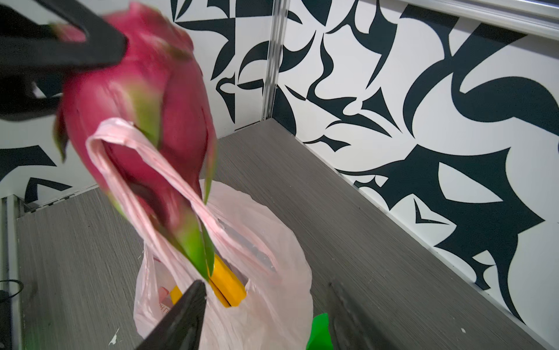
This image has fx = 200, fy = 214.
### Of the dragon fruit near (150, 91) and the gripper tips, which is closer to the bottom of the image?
the gripper tips

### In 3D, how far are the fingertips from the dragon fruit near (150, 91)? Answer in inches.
approximately 4.3 inches

